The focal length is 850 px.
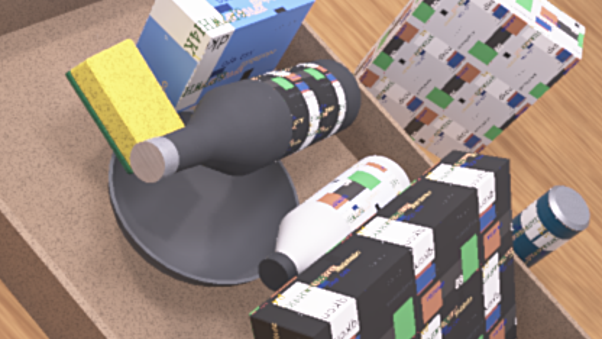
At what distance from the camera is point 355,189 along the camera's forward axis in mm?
748

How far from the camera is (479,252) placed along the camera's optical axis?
737 mm

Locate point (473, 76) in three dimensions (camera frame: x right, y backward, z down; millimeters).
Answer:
(185, -910, -100)

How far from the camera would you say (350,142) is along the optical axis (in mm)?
931

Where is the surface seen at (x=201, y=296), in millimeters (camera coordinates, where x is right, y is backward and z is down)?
(-87, -754, 112)

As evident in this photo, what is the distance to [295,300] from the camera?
1.966 ft

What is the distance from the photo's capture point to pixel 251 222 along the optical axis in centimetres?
80.5

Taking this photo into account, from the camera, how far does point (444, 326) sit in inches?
27.81

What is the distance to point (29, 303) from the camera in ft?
2.19

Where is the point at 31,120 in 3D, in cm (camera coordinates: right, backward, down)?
(-24.0, -77.3, -4.3)

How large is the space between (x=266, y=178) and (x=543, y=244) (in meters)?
0.29

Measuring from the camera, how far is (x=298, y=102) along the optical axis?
0.74 metres

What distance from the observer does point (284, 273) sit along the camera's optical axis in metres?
0.67
